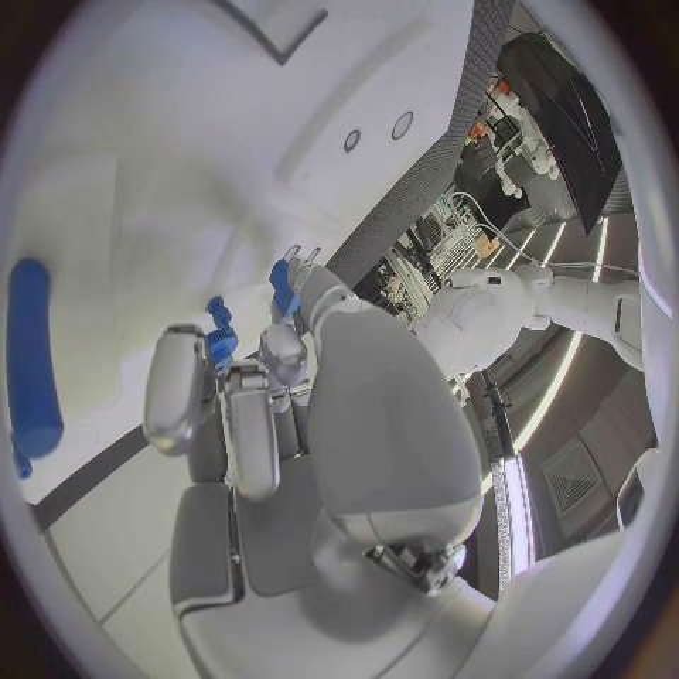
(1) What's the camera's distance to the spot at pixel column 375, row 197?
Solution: 8 inches
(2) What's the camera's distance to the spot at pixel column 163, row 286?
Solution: 3 inches
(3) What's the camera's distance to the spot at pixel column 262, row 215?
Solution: 4 inches
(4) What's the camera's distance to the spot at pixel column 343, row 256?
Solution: 12 inches
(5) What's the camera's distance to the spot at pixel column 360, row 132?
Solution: 4 inches
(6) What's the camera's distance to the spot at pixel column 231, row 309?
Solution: 6 inches
